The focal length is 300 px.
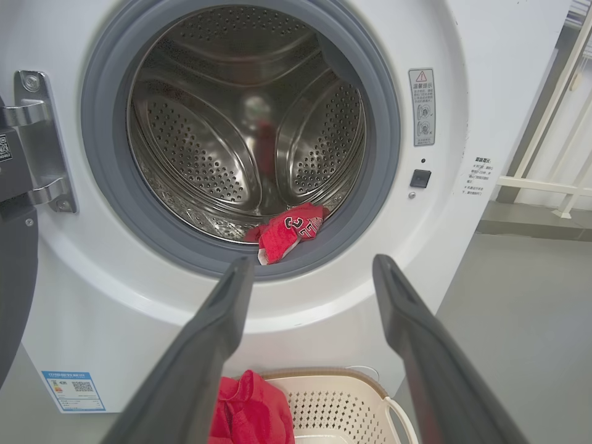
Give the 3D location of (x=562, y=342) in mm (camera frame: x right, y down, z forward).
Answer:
(713, 324, 750)

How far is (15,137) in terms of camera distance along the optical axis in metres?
0.251

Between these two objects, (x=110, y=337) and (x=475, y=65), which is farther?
(x=110, y=337)

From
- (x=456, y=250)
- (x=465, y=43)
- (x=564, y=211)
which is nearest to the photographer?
(x=465, y=43)

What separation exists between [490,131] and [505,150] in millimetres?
35

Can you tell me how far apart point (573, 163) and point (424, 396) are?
1.863m

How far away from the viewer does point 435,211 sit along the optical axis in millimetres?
371

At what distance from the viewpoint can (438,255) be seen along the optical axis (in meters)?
0.395

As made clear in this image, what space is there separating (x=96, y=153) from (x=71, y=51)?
92 mm

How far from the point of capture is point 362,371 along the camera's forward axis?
1.652ft

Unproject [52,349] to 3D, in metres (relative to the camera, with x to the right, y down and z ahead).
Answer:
(-0.322, 0.169, 0.406)

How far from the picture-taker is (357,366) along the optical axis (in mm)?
491

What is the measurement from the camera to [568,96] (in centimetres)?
121.9

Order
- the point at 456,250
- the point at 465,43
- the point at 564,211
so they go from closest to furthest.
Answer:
the point at 465,43 → the point at 456,250 → the point at 564,211

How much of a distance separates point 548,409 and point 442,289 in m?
0.454

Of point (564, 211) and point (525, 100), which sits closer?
point (525, 100)

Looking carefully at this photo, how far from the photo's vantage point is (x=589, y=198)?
1.426 metres

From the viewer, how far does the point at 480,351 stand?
706 mm

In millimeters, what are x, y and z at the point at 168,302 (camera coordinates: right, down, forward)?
(-167, 107, 408)

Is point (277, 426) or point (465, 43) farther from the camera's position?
point (277, 426)

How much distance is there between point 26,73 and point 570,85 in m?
1.774

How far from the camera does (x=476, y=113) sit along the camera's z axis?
0.305 meters

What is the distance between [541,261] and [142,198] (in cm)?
138.9
